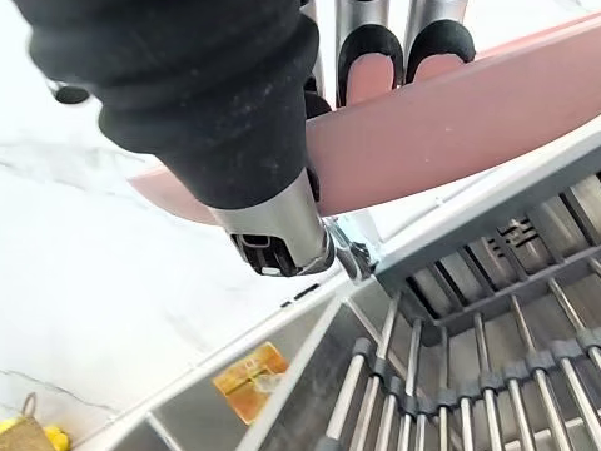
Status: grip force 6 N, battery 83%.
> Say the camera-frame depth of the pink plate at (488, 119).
3.3 inches
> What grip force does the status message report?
The reported grip force is 6 N.
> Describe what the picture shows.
A robotic hand with silver and black fingers grips a smooth pink object above a white marbled counter, beside a metal sink with a rack of metal rods.
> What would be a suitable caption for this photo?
A robot hand holds a pink item by the sink.
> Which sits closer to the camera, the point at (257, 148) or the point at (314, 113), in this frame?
the point at (257, 148)
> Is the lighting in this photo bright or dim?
Bright
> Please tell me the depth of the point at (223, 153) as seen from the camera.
2.8 inches
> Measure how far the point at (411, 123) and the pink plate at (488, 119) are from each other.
0.7 inches
